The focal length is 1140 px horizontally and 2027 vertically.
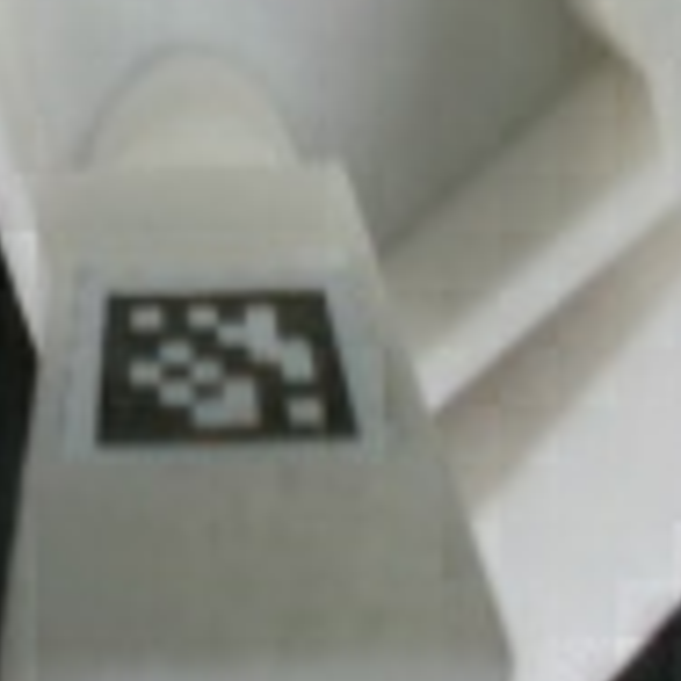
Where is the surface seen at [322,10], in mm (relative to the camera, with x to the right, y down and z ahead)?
(-2, -25, 155)

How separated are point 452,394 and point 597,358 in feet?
0.058

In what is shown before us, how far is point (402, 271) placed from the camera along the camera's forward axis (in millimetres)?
160

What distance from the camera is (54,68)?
0.491 ft

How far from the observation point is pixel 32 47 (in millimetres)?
149

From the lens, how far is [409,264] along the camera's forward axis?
160mm

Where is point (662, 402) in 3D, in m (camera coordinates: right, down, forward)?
(0.038, 0.004, 0.143)

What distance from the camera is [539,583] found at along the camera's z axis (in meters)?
0.144

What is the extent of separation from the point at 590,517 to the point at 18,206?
73mm

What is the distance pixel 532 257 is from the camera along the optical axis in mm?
147

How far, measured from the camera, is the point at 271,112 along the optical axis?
0.155 m

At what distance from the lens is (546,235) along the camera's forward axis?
148 millimetres

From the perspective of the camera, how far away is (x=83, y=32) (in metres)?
0.149

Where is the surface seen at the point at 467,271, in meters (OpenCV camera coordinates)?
(0.016, -0.005, 0.153)
